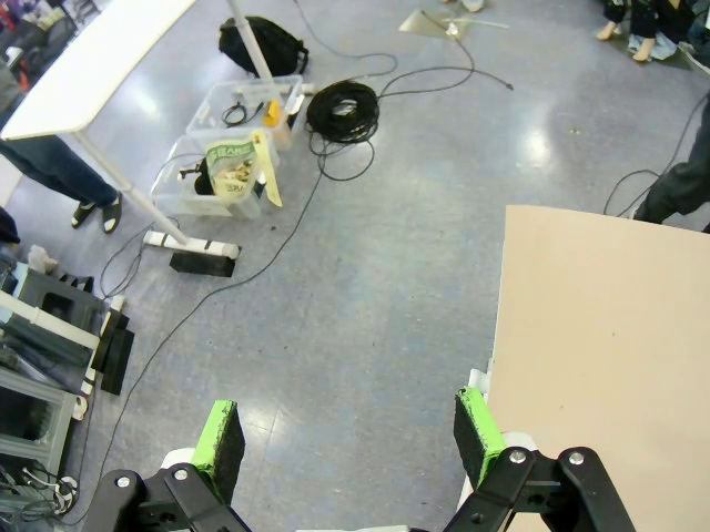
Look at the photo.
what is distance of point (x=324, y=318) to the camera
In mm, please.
It's about 1404 millimetres away.

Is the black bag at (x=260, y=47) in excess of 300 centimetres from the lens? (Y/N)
N

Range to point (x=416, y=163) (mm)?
About 1582 millimetres.

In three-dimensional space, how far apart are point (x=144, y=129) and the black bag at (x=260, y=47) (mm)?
That's roughly 957 millimetres.

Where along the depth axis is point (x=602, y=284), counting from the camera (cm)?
About 37.9 centimetres from the camera.

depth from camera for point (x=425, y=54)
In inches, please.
Roughly 73.7 inches from the viewpoint.

